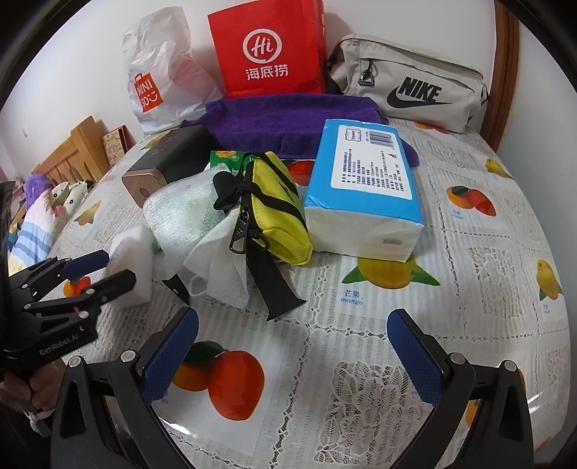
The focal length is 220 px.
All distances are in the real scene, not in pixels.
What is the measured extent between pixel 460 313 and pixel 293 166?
0.827ft

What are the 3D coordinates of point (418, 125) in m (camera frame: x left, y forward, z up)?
(-0.260, 0.358, 0.250)

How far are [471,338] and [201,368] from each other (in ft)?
0.715

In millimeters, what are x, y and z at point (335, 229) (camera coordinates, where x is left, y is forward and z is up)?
(-32, 164, 12)

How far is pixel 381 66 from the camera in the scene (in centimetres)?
30.5

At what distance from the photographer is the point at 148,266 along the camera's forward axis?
18.2cm

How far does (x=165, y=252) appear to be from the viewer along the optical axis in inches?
6.44

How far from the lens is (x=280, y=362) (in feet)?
0.464

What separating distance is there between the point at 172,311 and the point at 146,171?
0.162 meters

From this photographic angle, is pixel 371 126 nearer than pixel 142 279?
No

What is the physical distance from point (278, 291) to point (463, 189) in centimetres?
27.8

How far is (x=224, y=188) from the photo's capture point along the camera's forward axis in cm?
18.5

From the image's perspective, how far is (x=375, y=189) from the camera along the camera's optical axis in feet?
0.507

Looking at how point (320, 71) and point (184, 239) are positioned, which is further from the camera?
point (320, 71)

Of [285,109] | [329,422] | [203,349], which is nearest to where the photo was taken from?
[329,422]

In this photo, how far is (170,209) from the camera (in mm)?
173

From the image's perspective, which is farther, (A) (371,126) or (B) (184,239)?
(A) (371,126)

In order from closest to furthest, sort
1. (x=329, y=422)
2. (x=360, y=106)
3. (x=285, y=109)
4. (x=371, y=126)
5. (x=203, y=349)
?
1. (x=329, y=422)
2. (x=203, y=349)
3. (x=371, y=126)
4. (x=360, y=106)
5. (x=285, y=109)

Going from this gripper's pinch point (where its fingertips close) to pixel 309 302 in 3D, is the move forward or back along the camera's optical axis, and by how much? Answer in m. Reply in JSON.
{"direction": "forward", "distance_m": 0.038}

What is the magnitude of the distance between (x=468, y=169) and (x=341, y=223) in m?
0.293

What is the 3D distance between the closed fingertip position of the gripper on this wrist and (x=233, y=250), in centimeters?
5.6

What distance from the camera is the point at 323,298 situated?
0.167 m

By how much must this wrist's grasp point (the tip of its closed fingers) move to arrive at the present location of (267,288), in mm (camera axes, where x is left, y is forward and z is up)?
(21, 37, 4)

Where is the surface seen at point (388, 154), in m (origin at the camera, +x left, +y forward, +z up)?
(-0.089, 0.182, 0.085)

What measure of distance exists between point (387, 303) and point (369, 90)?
16.13 inches

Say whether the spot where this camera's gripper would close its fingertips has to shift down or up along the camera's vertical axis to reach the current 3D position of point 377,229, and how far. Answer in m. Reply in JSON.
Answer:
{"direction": "up", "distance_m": 0.048}

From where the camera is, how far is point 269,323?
0.160 m
